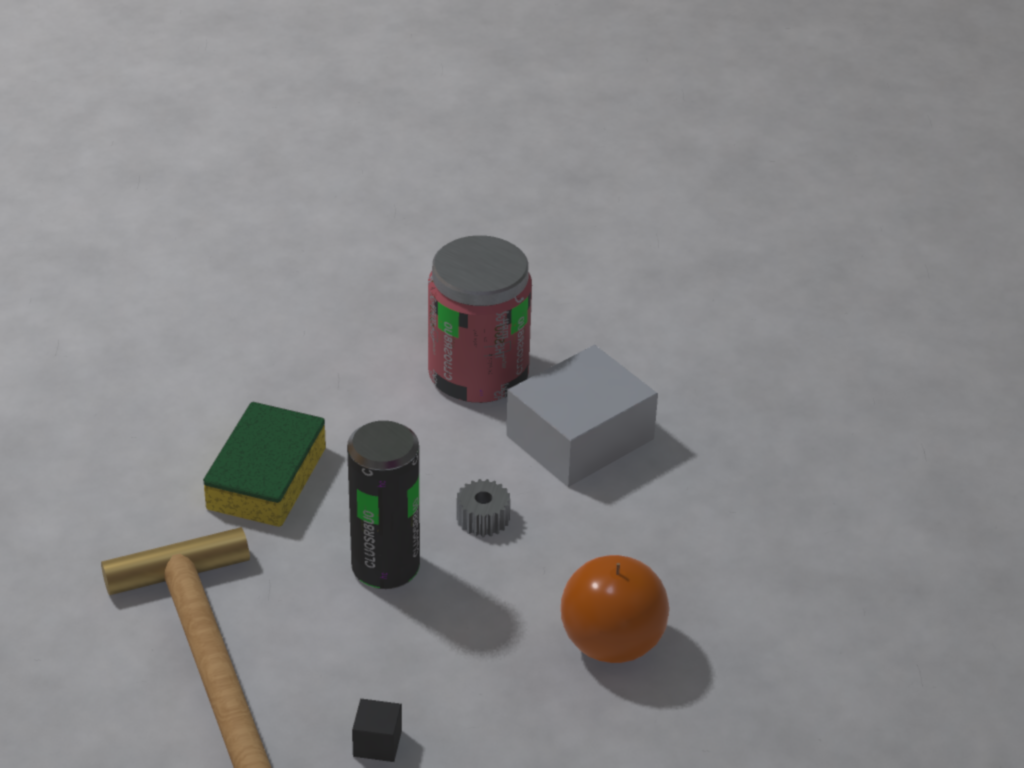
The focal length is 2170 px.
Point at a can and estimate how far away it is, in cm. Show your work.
Location: (384, 504)
Opposite edges: (349, 505), (419, 503)
Apparent size = √((419 - 349)² + (505 - 503)²) = 70 px
Actual size ≈ 5.2 cm
Distance = focal length × actual size / apparent size = 2170 × 5.2 / 70 = 161.2 cm
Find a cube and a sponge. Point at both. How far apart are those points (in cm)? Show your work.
Cube: at (377, 730), depth ≈ 152.2 cm
Sponge: at (265, 464), depth ≈ 172.0 cm
Difference across the image ≈ 20.6 cm
Depth difference = 172.0 - 152.2 = 19.8 cm
Distance = √(difference across the image² + depth difference²) = √(20.6² + 19.8²) = 28.6 cm
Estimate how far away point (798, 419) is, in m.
1.82
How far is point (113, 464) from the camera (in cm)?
176.4
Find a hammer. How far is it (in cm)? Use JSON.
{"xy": [199, 626], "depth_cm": 159.8}
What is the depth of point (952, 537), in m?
1.72
